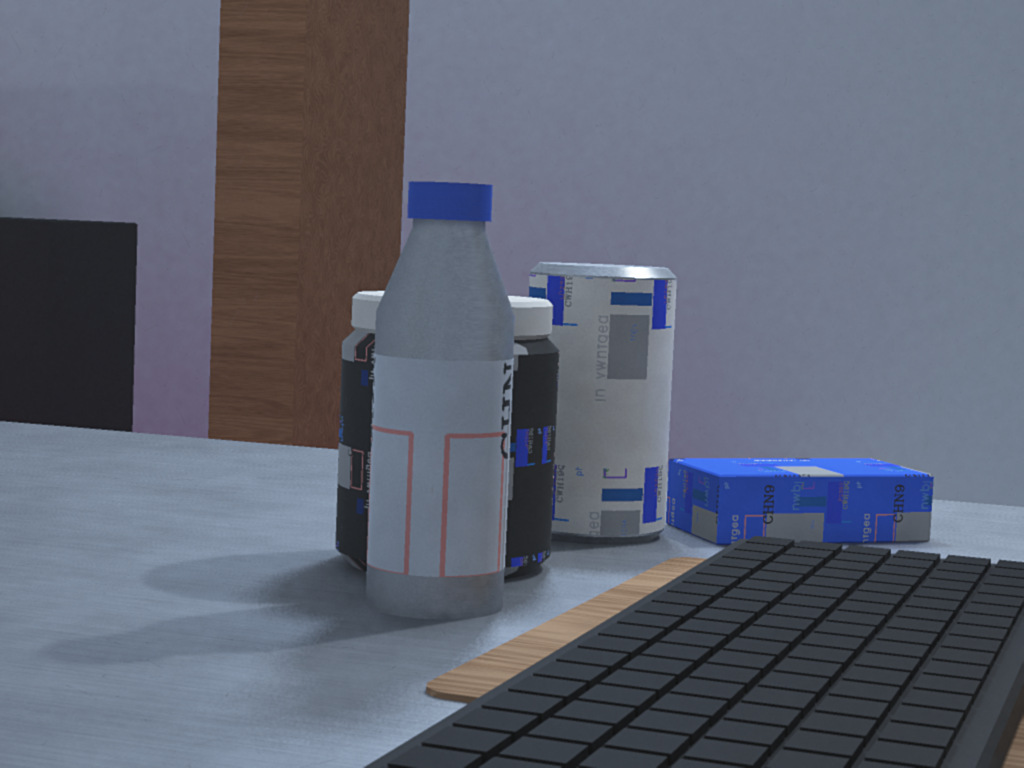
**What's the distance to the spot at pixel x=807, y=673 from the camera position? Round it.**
About 20in.

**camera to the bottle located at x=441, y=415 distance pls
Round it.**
Maybe 25in.

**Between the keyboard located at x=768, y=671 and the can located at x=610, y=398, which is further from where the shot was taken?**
Farther: the can

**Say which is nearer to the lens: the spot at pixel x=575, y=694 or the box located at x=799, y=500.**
That's the spot at pixel x=575, y=694.

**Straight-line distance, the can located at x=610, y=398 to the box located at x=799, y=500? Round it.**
approx 4in

